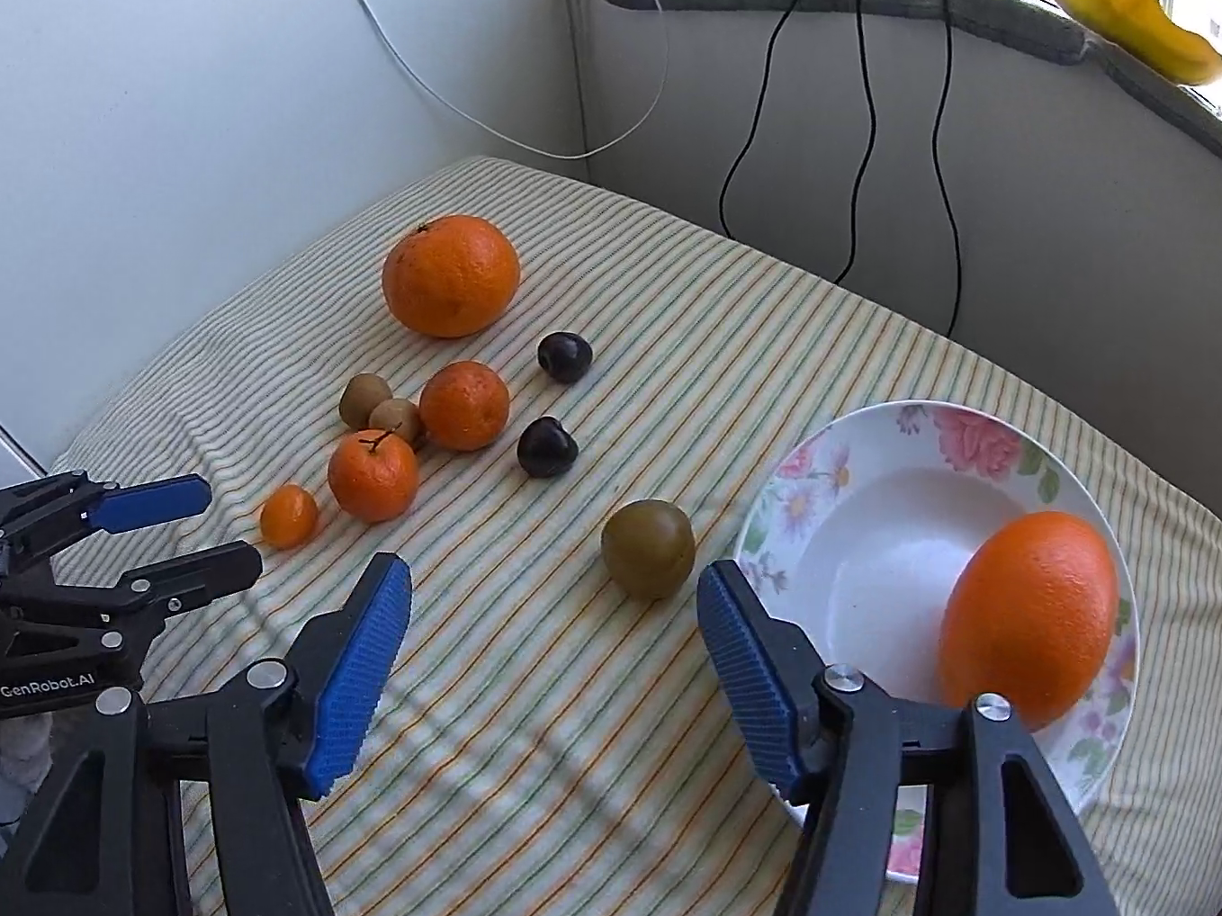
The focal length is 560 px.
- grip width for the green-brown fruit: 3 centimetres
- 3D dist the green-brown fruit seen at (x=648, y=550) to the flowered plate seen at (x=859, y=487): 8 centimetres
